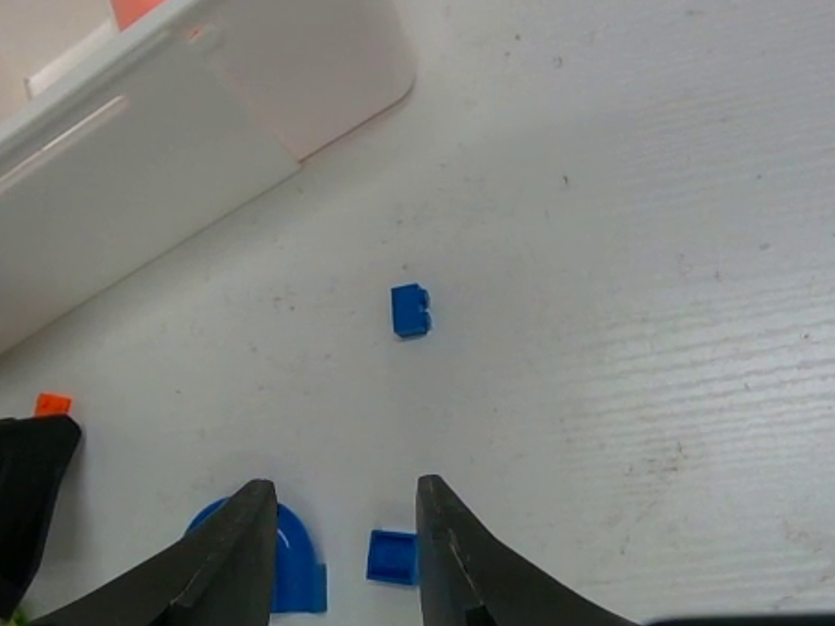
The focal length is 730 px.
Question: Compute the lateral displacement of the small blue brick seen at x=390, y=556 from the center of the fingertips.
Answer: 0.011 metres to the right

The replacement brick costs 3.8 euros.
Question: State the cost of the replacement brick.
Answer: The replacement brick costs 3.8 euros.

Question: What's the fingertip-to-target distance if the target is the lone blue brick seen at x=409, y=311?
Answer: 0.108 metres

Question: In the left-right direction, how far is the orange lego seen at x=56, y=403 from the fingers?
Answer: 0.125 metres to the left

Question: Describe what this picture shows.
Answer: A black gripper is held over a scuffed white surface with a few blue pieces, a small orange piece and a white bin on it.

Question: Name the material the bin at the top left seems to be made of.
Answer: White plastic.

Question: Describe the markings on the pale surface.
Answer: It has scattered dark specks and scuffs, with faint grain-like lines on the right.

